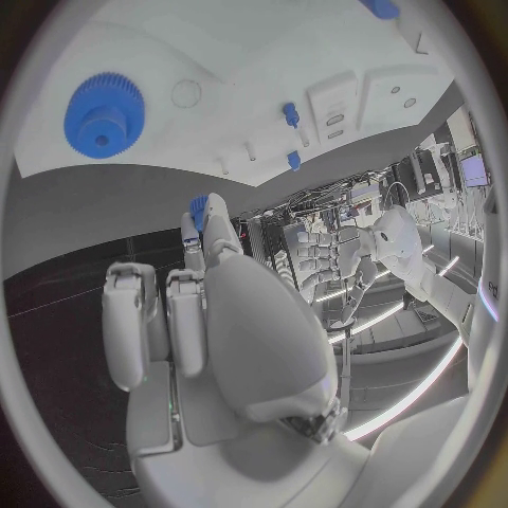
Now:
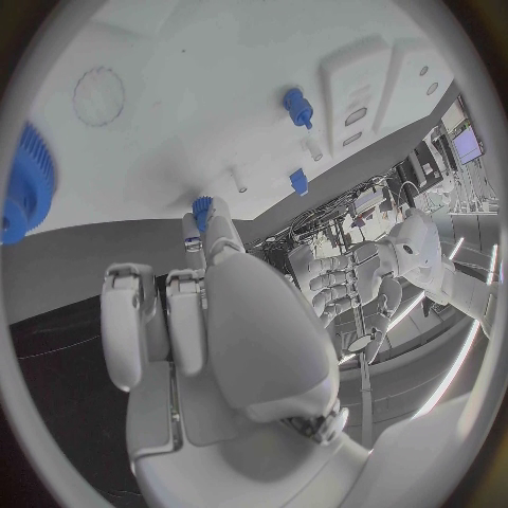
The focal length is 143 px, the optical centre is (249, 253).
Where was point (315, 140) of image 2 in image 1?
[305, 132]
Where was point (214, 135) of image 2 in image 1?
[240, 123]
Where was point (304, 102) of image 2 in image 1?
[294, 112]
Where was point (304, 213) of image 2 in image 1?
[300, 191]
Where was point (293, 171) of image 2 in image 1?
[290, 152]
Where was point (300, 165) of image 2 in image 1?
[295, 148]
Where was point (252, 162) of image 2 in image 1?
[260, 142]
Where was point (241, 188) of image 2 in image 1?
[252, 158]
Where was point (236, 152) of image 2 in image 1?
[251, 134]
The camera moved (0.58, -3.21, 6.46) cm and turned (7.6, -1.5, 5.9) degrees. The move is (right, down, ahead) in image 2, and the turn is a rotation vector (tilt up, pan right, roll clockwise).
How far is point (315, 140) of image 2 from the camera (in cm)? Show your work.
Same point in image 1: (305, 132)
Lens distortion: too large to triangulate
Depth ≈ 11.6 cm
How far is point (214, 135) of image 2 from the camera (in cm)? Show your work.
Same point in image 1: (240, 123)
Lens distortion: too large to triangulate
Depth ≈ 7.6 cm
